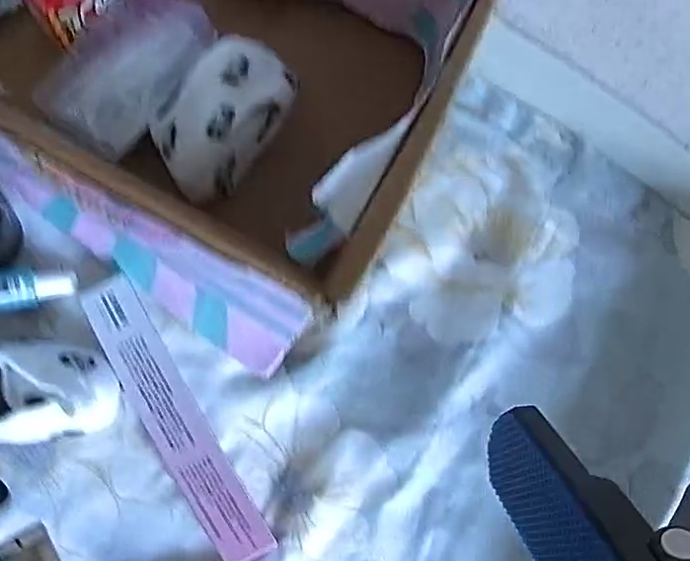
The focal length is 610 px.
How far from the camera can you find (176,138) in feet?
0.87

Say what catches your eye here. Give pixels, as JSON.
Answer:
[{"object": "long pink box", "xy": [179, 407]}]

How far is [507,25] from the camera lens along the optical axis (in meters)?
0.29

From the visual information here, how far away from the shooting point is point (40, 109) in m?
0.28

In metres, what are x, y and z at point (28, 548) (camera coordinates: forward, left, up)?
(0.237, 0.141, -0.131)

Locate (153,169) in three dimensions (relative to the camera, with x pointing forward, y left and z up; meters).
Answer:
(0.282, 0.093, 0.054)

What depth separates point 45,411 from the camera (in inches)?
9.49

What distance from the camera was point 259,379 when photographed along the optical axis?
269mm

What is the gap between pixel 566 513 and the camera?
0.09 meters

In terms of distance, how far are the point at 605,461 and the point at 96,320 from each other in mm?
263

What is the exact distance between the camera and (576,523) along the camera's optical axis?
3.31 inches

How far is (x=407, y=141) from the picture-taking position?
19.2 cm
